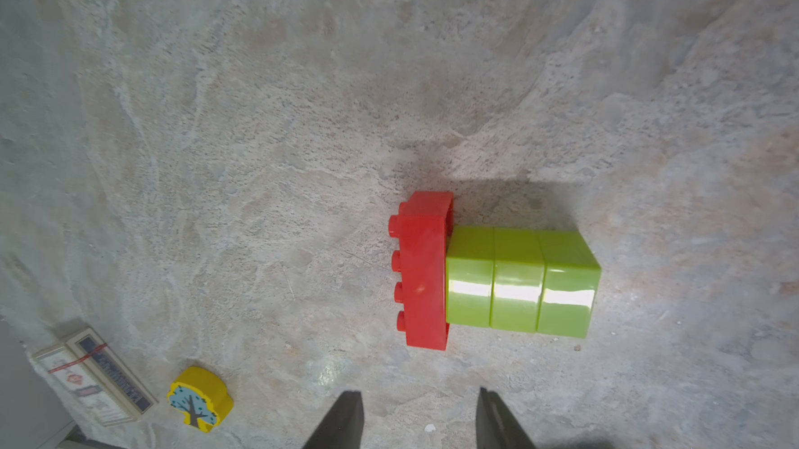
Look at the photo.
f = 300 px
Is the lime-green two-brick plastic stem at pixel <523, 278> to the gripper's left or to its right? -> Compared with the jaws, the lime-green two-brick plastic stem at pixel <523, 278> is off to the right.
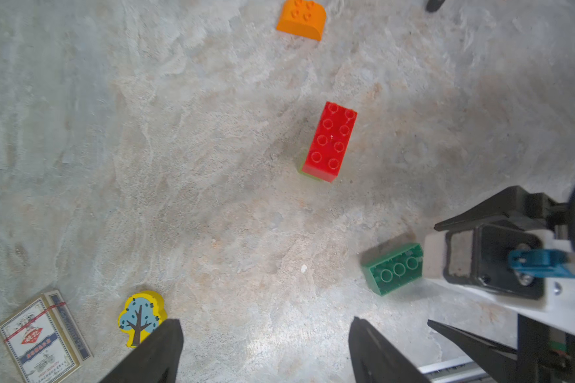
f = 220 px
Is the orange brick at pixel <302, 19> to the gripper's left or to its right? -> Compared with the jaws, the orange brick at pixel <302, 19> is off to the right.
